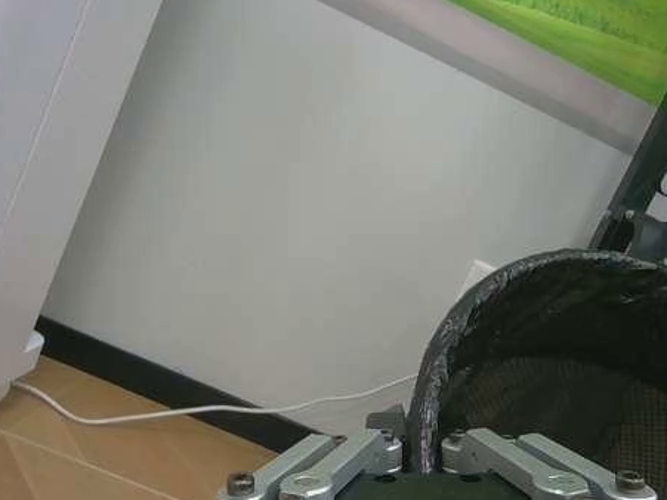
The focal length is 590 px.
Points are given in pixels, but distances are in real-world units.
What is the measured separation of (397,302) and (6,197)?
22.75 inches

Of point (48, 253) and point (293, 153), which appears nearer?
point (48, 253)

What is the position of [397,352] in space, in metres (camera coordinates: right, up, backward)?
(0.107, -0.174, -0.967)

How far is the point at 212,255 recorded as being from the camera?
0.966 metres

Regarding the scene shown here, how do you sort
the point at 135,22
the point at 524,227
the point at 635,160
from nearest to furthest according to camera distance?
the point at 135,22 → the point at 635,160 → the point at 524,227

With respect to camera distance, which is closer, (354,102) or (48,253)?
(48,253)

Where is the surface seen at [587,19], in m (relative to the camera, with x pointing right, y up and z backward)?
(0.399, 0.361, -0.905)

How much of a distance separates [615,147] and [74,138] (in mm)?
781

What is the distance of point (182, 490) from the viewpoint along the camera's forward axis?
781mm

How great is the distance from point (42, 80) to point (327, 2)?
50.1cm

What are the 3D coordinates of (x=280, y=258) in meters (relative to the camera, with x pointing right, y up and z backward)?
(-0.085, -0.015, -0.961)

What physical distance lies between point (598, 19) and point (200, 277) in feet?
2.472

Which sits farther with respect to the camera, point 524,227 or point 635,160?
point 524,227

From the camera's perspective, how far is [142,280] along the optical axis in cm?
97.4

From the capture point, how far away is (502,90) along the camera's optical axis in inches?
36.24

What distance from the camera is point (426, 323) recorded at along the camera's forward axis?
958 mm

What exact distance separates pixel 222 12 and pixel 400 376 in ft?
2.098

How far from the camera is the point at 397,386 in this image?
97.2cm

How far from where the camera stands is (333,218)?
0.951 m

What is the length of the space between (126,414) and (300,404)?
0.272m

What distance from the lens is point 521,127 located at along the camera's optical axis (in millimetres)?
925

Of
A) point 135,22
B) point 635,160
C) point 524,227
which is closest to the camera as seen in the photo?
point 135,22

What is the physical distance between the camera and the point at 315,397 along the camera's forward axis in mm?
979
